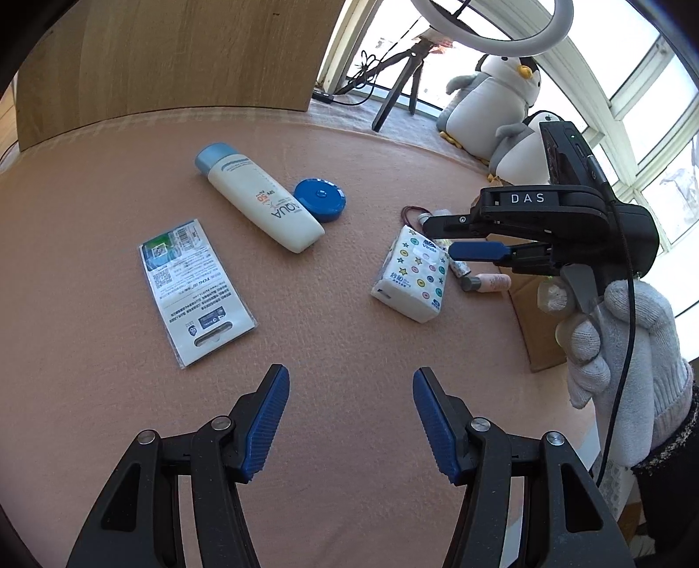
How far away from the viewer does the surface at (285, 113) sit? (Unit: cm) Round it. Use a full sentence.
From the viewpoint of this photo, the surface at (285, 113) is 33cm away.
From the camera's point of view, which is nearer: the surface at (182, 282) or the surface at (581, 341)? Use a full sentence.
Of the surface at (182, 282) and the surface at (581, 341), the one in front from the camera's view is the surface at (581, 341).
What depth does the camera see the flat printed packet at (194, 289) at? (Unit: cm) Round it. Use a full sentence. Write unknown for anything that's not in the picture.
The flat printed packet at (194, 289) lies at roughly 16cm from the camera.
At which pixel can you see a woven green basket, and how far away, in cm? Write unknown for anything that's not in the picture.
unknown
